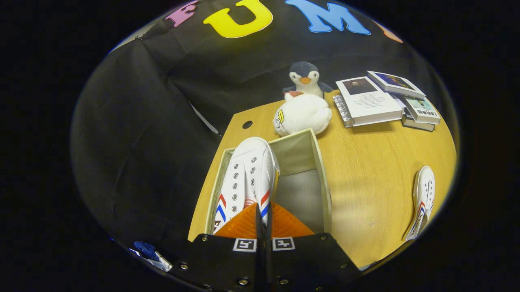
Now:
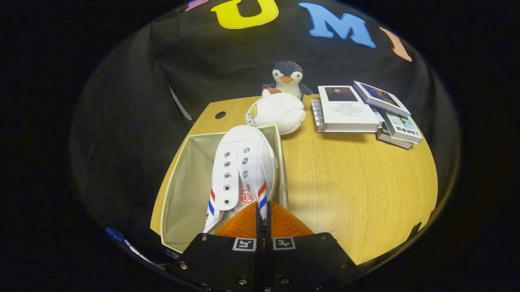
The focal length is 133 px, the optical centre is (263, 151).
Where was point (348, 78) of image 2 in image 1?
[361, 69]
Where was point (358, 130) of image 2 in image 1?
[384, 119]
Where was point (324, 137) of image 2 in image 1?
[354, 131]
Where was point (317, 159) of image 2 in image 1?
[351, 154]
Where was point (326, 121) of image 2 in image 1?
[352, 115]
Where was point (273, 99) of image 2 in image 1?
[296, 102]
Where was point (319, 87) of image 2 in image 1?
[337, 83]
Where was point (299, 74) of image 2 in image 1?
[315, 73]
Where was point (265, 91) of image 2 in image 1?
[286, 94]
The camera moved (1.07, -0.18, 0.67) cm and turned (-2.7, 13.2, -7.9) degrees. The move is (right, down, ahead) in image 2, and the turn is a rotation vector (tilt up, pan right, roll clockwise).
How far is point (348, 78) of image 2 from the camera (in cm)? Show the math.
In image 1: (361, 69)
Lens distortion: too large to triangulate
Depth by eye ≈ 48.9 cm
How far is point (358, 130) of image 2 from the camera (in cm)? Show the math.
In image 1: (384, 119)
Lens distortion: too large to triangulate
Depth by eye ≈ 31.6 cm
